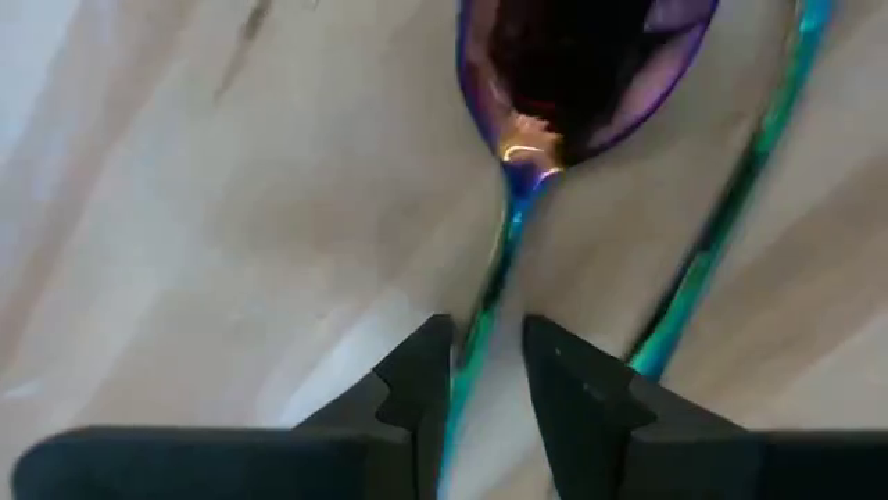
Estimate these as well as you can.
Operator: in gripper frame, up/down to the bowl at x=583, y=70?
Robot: Up: 6.0 cm.
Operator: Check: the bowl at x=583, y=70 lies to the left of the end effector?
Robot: No.
